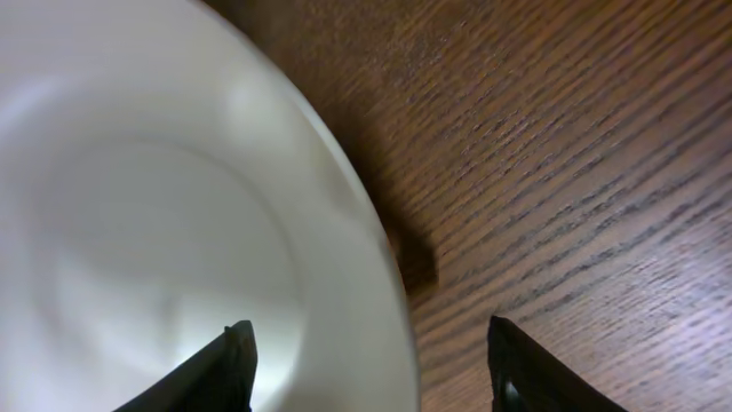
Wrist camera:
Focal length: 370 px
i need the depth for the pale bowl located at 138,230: About 13.3 centimeters.
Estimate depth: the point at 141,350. About 14.4 centimeters.
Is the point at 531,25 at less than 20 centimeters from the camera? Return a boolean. True
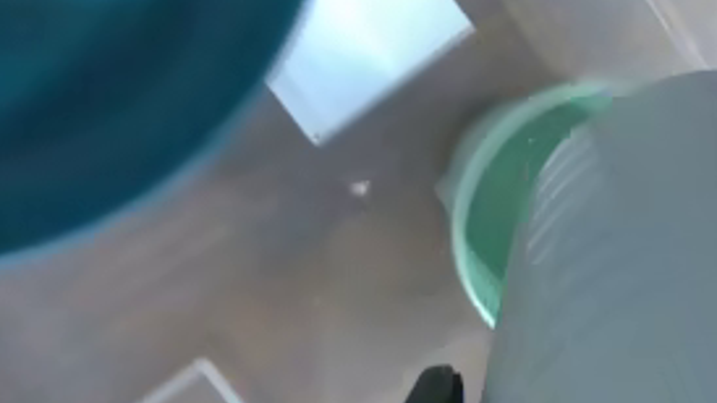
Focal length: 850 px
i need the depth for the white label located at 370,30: About 30.1 centimeters.
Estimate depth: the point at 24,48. About 27.0 centimeters.
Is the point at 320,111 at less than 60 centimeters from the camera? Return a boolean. True
